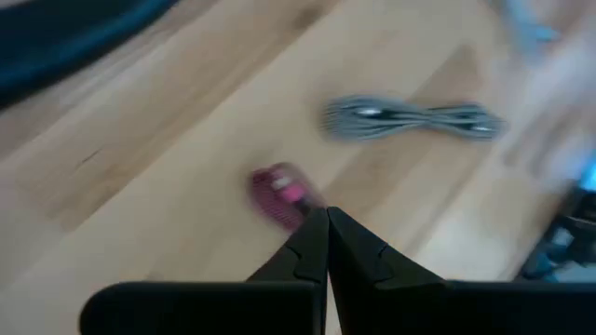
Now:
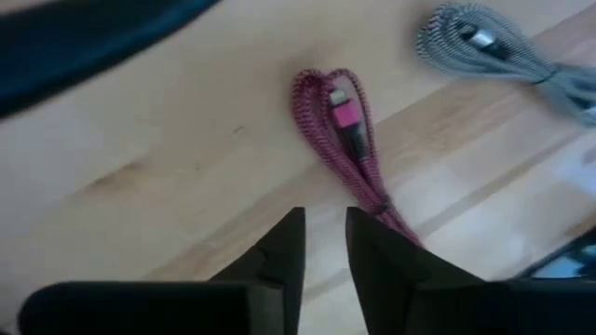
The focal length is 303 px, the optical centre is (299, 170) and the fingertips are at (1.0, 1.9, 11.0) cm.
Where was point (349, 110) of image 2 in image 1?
[294, 188]
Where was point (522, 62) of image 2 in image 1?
[403, 116]
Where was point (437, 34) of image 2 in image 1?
[339, 119]
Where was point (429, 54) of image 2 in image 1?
[340, 132]
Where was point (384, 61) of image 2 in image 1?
[311, 147]
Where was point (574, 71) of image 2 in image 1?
[447, 109]
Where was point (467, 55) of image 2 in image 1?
[366, 124]
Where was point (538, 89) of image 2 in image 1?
[435, 126]
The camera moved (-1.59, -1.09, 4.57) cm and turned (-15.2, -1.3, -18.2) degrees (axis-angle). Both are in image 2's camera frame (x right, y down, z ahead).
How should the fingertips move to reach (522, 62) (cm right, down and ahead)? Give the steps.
Same point in image 1: (403, 116)
Lens distortion: small
Without the rotation = (403, 116) rotated by (15.2, 1.3, 18.2) degrees = (444, 68)
Shift in x = 444 − 522 = -78 px
Pixels from centre = 444 − 299 = 145 px
Depth = (focal length × move right − pixels from centre × move ahead) ÷ shift = (303 × (-1.59) − 145 × 4.57) ÷ (-78) = (-481.77 − 662.65) ÷ (-78) = -1144.42 ÷ (-78) = 14.7 cm
Right of the camera ≈ 11.0 cm
Down from the camera ≈ -5.3 cm
Offset = (right, down, depth) − fingertips = (11.0, -5.3, 14.7) − (1.0, 1.9, 11.0) = (10.0, -7.2, 3.7) cm
Between the fingers? no
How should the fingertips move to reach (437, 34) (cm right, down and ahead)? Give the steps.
Same point in image 1: (339, 119)
Lens distortion: small
Without the rotation = (339, 119) rotated by (15.2, 1.3, 18.2) degrees = (378, 50)
Shift in x = 378 − 437 = -59 px
Pixels from centre = 378 − 299 = 79 px
Depth = (focal length × move right − pixels from centre × move ahead) ÷ shift = (303 × (-1.59) − 79 × 4.57) ÷ (-59) = (-481.77 − 361.03) ÷ (-59) = -842.8 ÷ (-59) = 14.3 cm
Right of the camera = (x − centre x) × depth ÷ focal length = (437 − 299) × 14.3 ÷ 303 = 6.5 cm
Down from the camera = (y − centre y) × depth ÷ focal length = (34 − 170) × 14.3 ÷ 303 = -6.4 cm
Offset = (right, down, depth) − fingertips = (6.5, -6.4, 14.3) − (1.0, 1.9, 11.0) = (5.5, -8.3, 3.3) cm
Between the fingers? no
